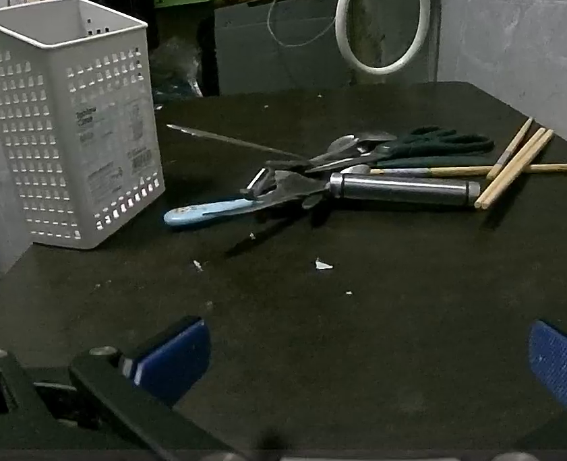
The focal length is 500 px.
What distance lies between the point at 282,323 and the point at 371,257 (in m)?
0.08

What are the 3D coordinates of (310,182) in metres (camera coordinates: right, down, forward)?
(0.020, -0.036, 0.378)

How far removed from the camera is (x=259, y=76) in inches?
54.86

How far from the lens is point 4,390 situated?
0.264 ft

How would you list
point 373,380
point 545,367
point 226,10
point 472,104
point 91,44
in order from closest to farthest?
point 545,367, point 373,380, point 91,44, point 472,104, point 226,10

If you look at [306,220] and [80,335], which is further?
[306,220]

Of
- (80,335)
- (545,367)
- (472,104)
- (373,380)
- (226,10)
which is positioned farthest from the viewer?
(226,10)

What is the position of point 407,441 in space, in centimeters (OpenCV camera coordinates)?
(4.5, 8.2, 17.6)

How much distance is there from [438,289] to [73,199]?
0.819ft

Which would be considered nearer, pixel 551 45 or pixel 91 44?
pixel 91 44

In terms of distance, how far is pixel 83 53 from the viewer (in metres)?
0.31

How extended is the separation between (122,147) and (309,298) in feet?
0.65

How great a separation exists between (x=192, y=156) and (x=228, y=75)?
969 millimetres

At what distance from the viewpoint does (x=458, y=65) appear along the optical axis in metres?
0.81

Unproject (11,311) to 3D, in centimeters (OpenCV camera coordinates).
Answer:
(-17.7, 5.3, 28.5)

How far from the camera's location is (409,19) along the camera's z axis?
0.91 meters

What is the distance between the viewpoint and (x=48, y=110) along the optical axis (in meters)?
0.30

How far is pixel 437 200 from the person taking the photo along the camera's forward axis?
343 mm

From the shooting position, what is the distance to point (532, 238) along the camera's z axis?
0.29 m

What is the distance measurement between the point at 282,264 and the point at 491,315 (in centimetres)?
12.9

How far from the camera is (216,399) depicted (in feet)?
0.69

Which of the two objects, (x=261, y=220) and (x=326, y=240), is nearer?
(x=326, y=240)

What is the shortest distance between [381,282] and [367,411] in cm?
9.6
